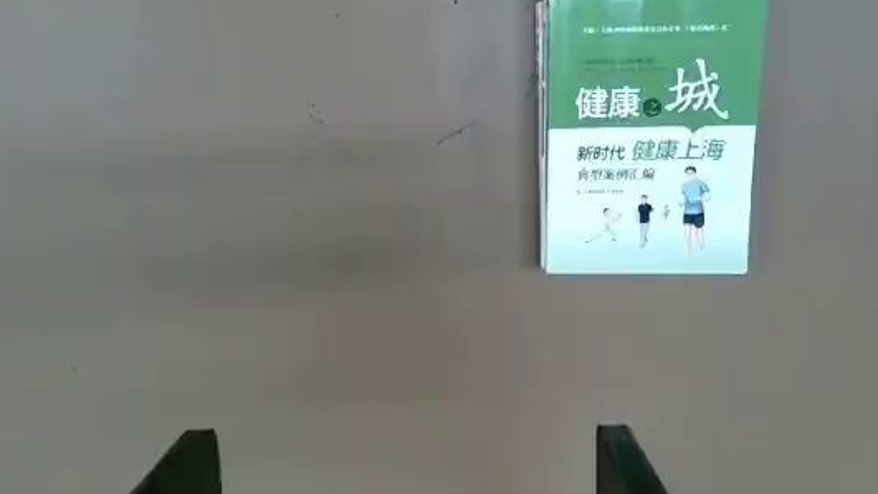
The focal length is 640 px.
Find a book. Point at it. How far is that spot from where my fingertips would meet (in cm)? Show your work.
Where the fingertips would meet: at (413, 430), depth ≈ 15.6 cm
Book: at (650, 70), depth ≈ 51.7 cm
Forward = object depth - fingertip depth = 51.7 - 15.6 = 36.1 cm
Right of the fingertips ≈ 17.2 cm
Down from the fingertips ≈ -16.5 cm
Straight-line distance = sqrt(forward^2 + right^2 + down^2) = sqrt(36.1^2 + 17.2^2 + (-16.5)^2) = 43.3 cm
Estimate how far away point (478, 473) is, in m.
0.645
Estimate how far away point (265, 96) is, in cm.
57.5
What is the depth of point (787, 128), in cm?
56.4
